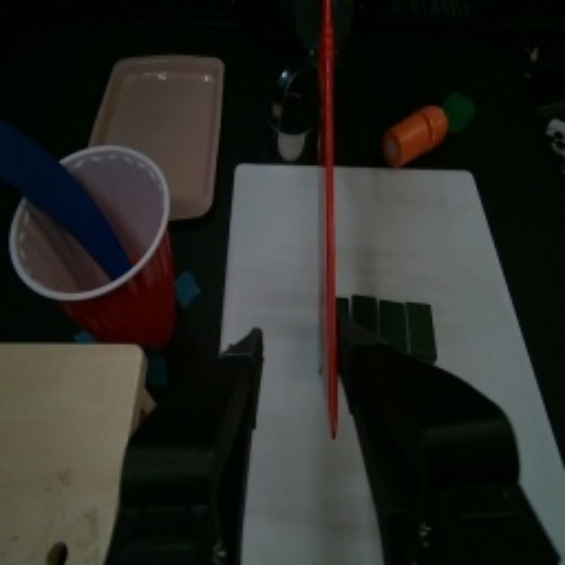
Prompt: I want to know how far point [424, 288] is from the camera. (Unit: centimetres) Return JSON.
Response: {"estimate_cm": 34.4}

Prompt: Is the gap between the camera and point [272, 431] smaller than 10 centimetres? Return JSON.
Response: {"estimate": false}

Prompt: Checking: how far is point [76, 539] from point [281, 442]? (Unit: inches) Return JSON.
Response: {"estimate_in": 6.1}

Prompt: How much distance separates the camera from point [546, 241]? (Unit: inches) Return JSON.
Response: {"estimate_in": 15.0}

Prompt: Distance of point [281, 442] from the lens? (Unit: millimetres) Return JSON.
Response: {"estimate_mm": 277}

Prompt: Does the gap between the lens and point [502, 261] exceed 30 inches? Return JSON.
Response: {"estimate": false}

